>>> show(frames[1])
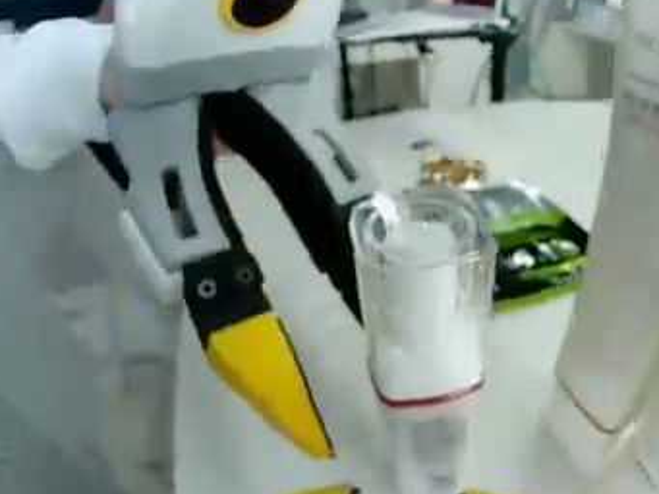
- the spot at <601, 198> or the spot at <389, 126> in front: The spot at <601, 198>.
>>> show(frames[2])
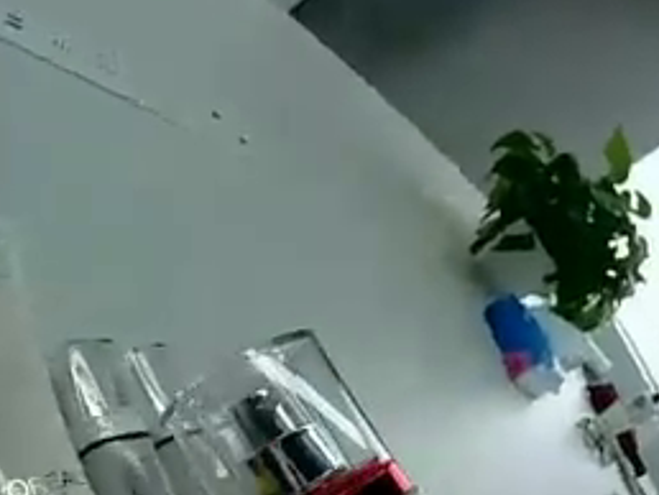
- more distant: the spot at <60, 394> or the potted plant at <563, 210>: The potted plant at <563, 210>.
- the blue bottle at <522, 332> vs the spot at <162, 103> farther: The blue bottle at <522, 332>.
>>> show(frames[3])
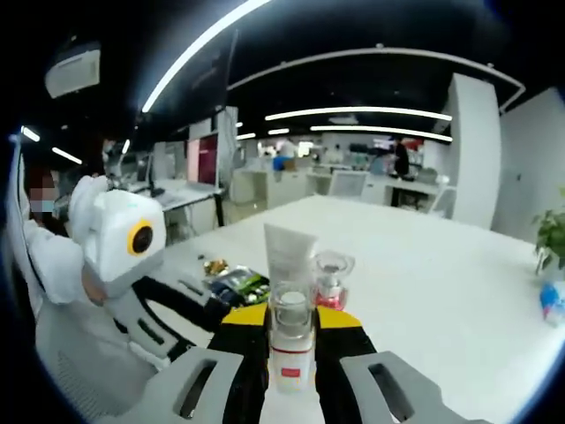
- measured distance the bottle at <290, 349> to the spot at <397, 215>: 939 mm.
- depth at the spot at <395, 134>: 4406 mm.
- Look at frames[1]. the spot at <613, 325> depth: 102 mm.
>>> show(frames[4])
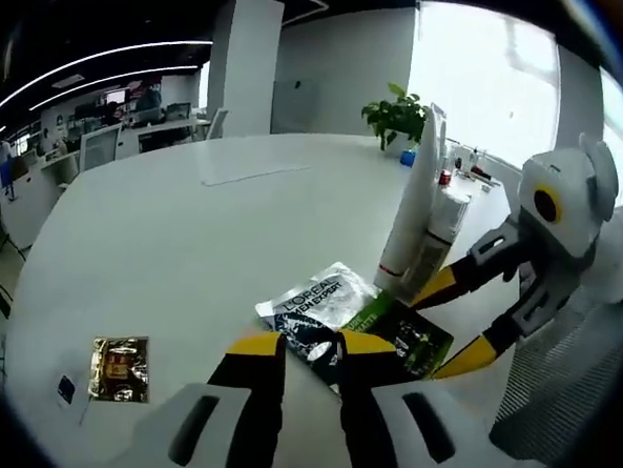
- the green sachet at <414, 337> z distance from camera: 176 mm.
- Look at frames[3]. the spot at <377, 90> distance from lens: 2955 mm.
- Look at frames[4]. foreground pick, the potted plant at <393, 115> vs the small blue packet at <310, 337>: The small blue packet.
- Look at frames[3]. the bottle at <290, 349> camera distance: 87 mm.
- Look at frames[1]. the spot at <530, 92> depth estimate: 3319 mm.
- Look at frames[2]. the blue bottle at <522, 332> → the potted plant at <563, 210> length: 249 mm.
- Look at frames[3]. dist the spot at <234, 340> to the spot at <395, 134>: 5834 mm.
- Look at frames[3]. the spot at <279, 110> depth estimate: 4477 mm.
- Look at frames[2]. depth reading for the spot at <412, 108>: 2971 mm.
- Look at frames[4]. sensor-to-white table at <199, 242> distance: 265 mm.
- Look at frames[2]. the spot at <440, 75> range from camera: 2928 mm.
